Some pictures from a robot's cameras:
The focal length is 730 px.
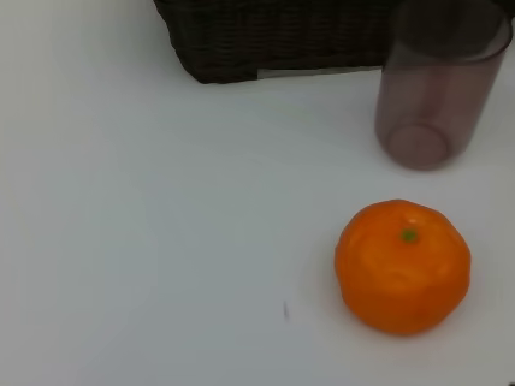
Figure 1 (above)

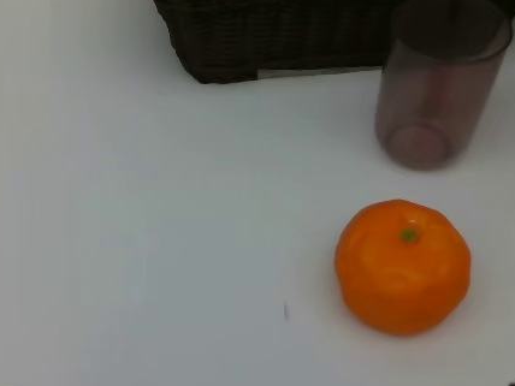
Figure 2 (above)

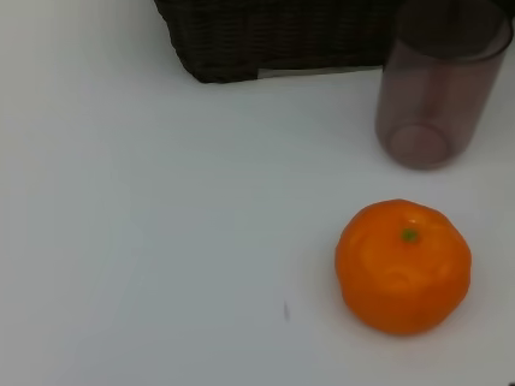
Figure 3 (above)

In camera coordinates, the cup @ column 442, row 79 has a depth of 431 mm.
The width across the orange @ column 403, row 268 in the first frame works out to 74 mm.
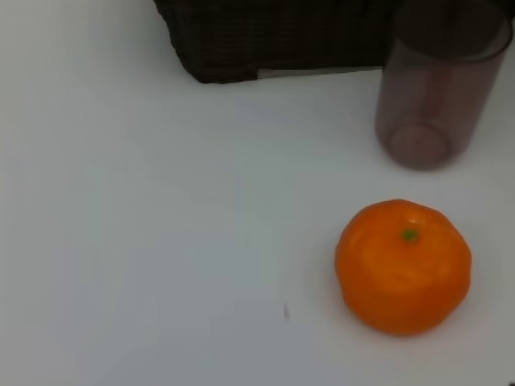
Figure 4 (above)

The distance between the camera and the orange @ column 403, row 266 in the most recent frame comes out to 392 mm.
